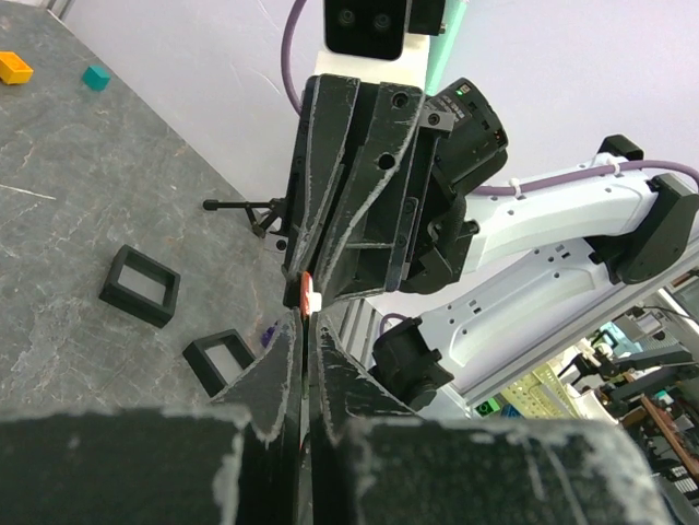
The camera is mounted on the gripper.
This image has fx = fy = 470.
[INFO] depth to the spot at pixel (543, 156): 757 mm
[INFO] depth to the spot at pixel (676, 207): 423 mm
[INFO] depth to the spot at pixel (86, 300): 415 mm
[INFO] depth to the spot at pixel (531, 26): 696 mm
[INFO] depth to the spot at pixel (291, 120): 790 mm
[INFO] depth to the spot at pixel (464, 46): 717 mm
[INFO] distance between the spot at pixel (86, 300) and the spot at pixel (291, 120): 485 mm
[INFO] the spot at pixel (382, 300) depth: 896 mm
